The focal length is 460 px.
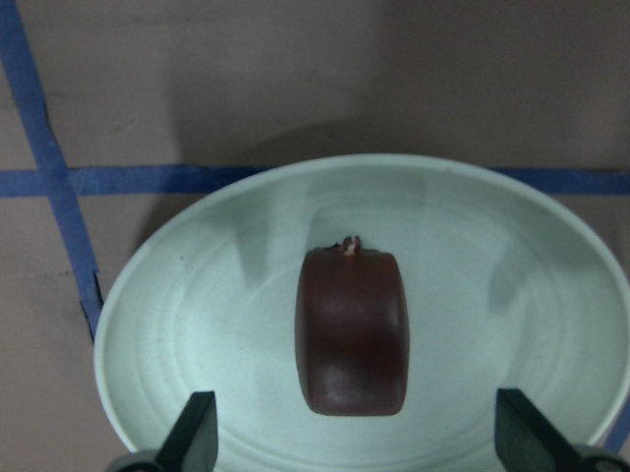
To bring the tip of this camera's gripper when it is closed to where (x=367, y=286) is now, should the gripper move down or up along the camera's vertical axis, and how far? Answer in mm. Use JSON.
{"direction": "up", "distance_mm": 42}

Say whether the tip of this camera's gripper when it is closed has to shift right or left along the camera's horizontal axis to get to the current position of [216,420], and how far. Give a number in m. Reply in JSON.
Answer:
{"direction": "left", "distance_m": 0.045}

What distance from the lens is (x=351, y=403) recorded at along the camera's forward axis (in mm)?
150

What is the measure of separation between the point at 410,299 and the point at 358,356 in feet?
0.15

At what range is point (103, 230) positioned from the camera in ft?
0.54

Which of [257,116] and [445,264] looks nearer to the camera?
[257,116]

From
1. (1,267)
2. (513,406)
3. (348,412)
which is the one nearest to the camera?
(513,406)

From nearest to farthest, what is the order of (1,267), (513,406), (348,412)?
(513,406) → (348,412) → (1,267)

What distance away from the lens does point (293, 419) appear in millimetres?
215

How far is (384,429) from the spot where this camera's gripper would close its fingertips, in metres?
0.07

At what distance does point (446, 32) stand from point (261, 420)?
180 mm

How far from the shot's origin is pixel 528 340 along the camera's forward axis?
0.19 meters

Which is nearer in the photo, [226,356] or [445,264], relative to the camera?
[445,264]

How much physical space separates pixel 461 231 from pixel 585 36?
6.9 cm

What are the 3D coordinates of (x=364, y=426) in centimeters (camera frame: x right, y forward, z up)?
(2.2, 21.7, -9.1)

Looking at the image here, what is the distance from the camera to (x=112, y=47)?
13.5cm

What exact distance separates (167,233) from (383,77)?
8.1 centimetres

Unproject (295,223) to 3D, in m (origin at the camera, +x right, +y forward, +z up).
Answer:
(-0.008, 0.160, 0.004)

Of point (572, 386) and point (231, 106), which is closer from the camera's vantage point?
point (231, 106)

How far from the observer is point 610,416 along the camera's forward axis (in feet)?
0.58

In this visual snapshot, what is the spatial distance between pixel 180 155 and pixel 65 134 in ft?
0.12

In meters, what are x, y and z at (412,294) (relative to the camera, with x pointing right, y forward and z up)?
(0.037, 0.178, -0.023)

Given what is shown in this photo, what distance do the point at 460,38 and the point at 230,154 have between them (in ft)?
0.26

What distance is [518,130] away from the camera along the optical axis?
0.15 m

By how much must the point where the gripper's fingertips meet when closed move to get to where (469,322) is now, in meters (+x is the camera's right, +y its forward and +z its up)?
(0.049, 0.024, 0.023)

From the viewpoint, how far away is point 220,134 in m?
0.15

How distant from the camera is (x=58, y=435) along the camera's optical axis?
0.745ft
